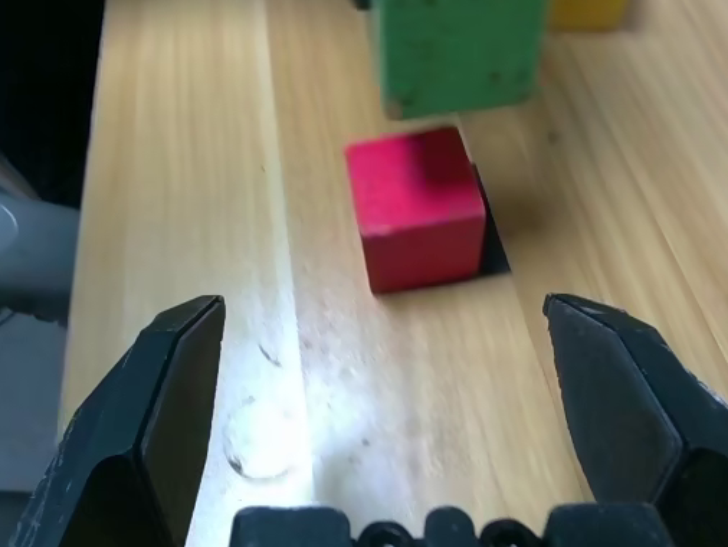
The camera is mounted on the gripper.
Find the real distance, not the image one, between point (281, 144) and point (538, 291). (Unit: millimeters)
126 mm
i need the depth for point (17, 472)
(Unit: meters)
0.878 m
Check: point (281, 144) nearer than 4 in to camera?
No
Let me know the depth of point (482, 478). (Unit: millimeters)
172 mm
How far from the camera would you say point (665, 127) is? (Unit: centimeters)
23.6 cm
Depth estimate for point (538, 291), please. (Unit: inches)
8.0 in
